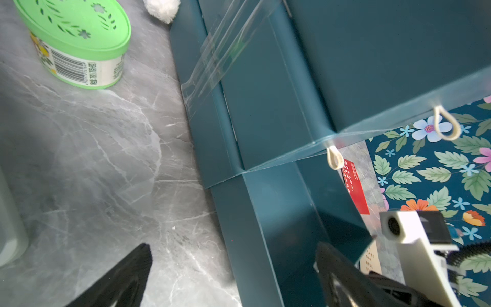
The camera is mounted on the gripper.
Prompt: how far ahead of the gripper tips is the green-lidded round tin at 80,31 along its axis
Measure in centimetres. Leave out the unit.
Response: 9.4

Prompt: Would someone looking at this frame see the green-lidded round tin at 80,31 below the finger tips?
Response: no

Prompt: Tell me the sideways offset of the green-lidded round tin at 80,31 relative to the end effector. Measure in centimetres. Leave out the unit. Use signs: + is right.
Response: -11.9

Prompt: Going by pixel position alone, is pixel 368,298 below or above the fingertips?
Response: below

